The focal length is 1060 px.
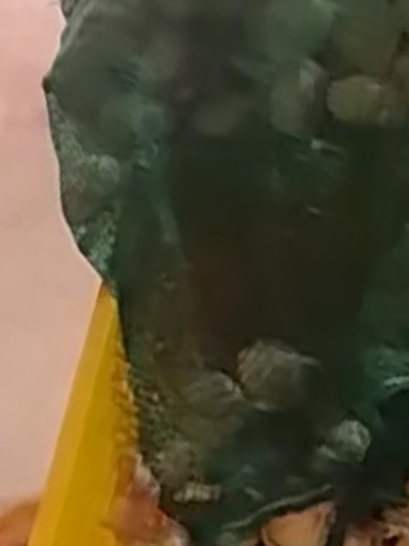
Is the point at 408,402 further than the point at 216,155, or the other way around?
the point at 216,155

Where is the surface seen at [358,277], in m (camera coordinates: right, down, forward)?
(0.100, 0.002, 0.688)

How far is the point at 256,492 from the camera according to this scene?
71.2cm

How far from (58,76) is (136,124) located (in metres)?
0.085

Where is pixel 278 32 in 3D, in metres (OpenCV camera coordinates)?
(0.048, -0.152, 0.702)

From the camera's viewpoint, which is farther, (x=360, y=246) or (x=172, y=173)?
(x=172, y=173)

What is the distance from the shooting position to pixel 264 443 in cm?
71.0

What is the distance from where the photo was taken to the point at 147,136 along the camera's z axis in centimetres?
72.4

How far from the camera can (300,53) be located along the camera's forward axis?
0.700 m

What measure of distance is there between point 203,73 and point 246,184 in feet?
0.378

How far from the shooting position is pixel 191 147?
75.5 cm

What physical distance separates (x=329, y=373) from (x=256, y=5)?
24.2 cm

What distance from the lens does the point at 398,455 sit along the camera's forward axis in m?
0.672

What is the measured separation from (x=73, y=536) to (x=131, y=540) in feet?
0.158

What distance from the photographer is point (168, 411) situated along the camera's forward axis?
2.401 feet

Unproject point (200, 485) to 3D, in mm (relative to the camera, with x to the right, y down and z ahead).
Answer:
(-4, 142, 704)

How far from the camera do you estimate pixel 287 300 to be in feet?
2.346

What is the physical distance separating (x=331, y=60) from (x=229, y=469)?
0.278 meters

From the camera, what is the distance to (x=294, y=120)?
71.9cm

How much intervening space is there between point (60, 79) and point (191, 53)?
0.312ft
